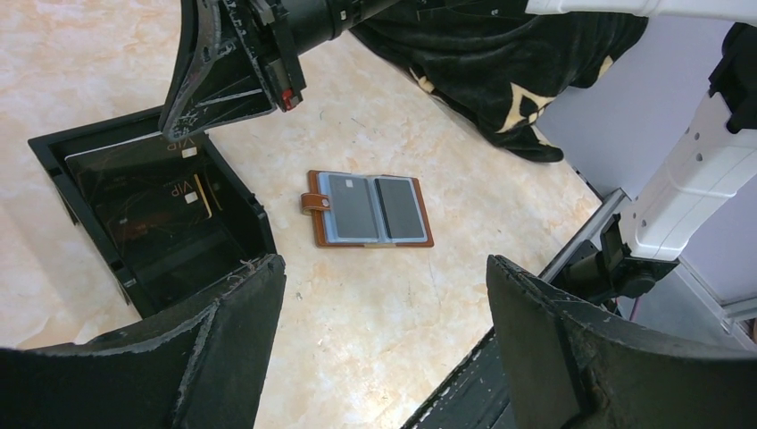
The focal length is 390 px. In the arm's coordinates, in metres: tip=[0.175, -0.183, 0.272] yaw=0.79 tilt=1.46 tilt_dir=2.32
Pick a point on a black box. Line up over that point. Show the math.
Black box: at (169, 214)
Where the gripper would land: (276, 381)
Offset right in the image ~ -0.126 m
Offset up in the image ~ 0.134 m
Image right, in the arm's axes = (cos(yaw), sin(yaw)) = (cos(0.79), sin(0.79)) = (0.704, 0.710)
Image up, in the arm's axes = (-sin(yaw), cos(yaw)) = (-0.710, 0.704)
Move = offset right * image right + offset up * image up = -0.126 * (0.704, 0.710) + 0.134 * (-0.710, 0.704) = (-0.184, 0.005) m
New position = tip + move = (0.175, -0.183) + (-0.184, 0.005) = (-0.009, -0.178) m
Length of the move = sqrt((-0.184)**2 + 0.005**2) = 0.184 m
Lined up before moving (within 0.02 m)? 0.184 >= 0.02, so no
